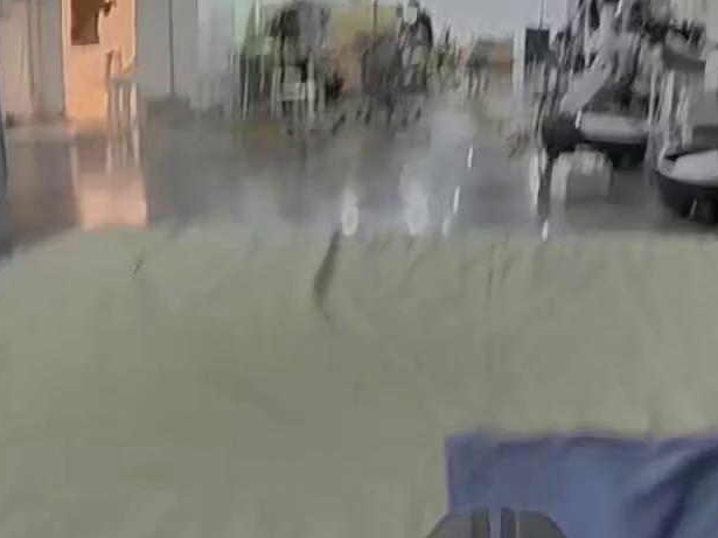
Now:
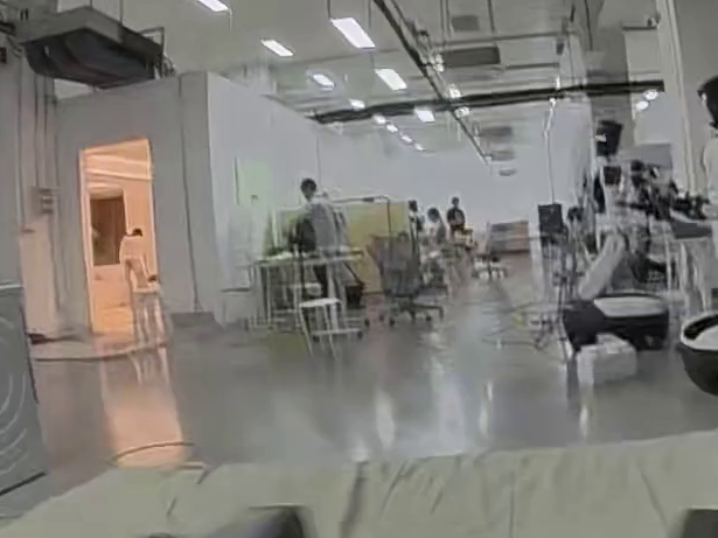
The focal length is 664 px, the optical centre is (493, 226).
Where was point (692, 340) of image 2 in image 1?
[669, 167]
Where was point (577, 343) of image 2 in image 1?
[554, 153]
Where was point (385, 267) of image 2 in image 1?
[367, 65]
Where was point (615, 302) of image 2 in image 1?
[597, 119]
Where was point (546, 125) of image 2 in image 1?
out of view
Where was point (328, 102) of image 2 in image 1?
out of view
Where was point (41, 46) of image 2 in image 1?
out of view
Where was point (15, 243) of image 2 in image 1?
out of view
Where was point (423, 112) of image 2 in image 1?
out of view
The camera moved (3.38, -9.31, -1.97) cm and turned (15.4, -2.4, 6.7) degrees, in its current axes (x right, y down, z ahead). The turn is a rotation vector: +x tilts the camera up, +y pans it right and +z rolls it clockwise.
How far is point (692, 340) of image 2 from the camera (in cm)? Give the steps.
Match in image 1: (669, 167)
Lens distortion: too large to triangulate
Estimated depth ≈ 314.4 cm
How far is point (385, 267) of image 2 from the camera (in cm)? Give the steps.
Match in image 1: (367, 65)
Lens distortion: small
With the camera's turn undone = (367, 65) rotated by (-15.4, 2.4, -6.7) degrees = (391, 260)
Parallax in y = 260 - 267 = -7 px, too small to triangulate
Estimated depth ≈ 669.0 cm
